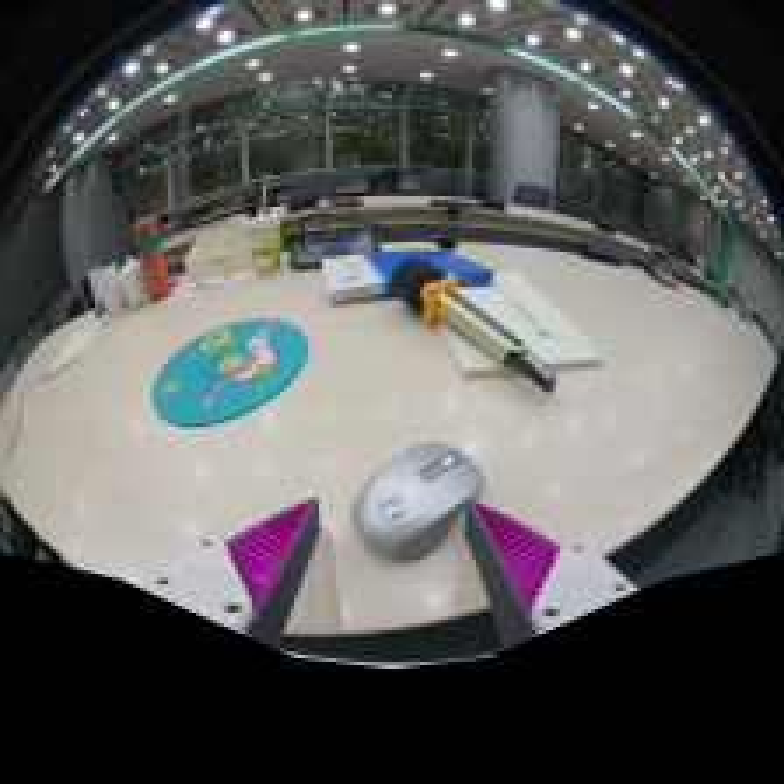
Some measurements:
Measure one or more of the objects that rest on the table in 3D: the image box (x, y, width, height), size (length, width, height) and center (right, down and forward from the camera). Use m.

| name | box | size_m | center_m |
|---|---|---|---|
| silver computer mouse | [354, 441, 129, 119] | [0.085, 0.057, 0.032] | [0.017, 0.075, 0.197] |

